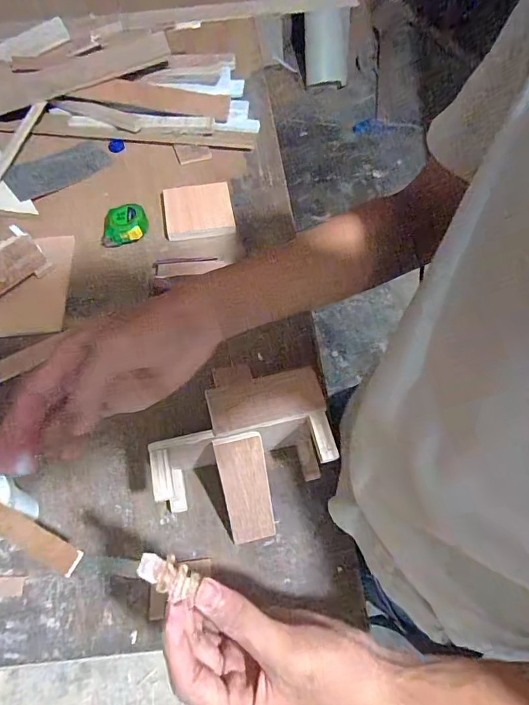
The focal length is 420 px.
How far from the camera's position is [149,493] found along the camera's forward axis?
51.7 centimetres

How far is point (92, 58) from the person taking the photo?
0.797m

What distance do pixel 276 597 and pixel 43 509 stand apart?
0.287m

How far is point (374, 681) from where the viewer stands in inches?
10.49

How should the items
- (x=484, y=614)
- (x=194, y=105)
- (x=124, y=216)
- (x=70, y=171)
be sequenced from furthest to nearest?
(x=194, y=105) > (x=70, y=171) > (x=124, y=216) > (x=484, y=614)

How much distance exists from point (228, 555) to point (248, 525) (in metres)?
0.042

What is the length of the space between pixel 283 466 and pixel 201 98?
0.753 m

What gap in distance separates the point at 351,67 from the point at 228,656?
8.482 ft

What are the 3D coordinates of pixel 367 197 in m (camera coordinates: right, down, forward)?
(0.476, -0.741, 1.952)

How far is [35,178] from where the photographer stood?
0.744 m

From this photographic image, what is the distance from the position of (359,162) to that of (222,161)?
1396 mm

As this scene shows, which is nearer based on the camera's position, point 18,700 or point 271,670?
point 271,670

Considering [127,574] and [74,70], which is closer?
[127,574]

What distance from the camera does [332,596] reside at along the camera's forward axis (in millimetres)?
478

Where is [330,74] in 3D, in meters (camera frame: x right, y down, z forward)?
(0.337, -1.461, 2.109)

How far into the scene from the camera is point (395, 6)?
2.052 metres

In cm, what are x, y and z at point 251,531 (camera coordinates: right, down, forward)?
(-1.7, 20.2, 48.8)

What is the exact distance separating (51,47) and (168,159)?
377 millimetres

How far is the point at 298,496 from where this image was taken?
0.524 meters

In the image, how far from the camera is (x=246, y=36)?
114.0cm

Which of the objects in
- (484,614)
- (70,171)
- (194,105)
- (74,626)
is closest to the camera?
(484,614)

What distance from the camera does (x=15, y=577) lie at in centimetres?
46.6
